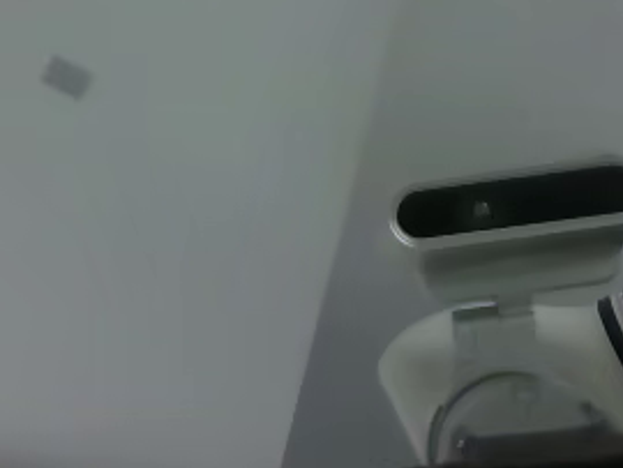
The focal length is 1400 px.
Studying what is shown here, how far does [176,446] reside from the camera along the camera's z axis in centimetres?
93.6

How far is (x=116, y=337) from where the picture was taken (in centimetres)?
92.4

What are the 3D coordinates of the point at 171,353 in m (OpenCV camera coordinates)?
(-0.092, 0.079, 0.929)

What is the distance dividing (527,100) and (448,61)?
0.312ft

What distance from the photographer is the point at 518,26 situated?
1524mm

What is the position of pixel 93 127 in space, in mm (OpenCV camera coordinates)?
(-142, -69, 906)

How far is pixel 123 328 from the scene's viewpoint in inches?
36.37

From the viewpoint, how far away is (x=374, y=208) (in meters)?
1.545

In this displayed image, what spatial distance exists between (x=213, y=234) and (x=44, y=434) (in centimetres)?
17.2

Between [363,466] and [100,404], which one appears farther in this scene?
[363,466]

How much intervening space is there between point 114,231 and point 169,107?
9.0 cm

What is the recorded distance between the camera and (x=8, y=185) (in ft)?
2.968

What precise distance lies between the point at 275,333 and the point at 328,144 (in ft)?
0.427

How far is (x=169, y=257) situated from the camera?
92.2 centimetres

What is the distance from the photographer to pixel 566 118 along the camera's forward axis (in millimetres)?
1542

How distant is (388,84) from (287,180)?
62.0 cm

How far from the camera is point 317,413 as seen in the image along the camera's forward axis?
1582 millimetres

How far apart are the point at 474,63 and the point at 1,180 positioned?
29.20 inches

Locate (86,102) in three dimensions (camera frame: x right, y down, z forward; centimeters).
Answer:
(-14.6, -8.5, 90.3)
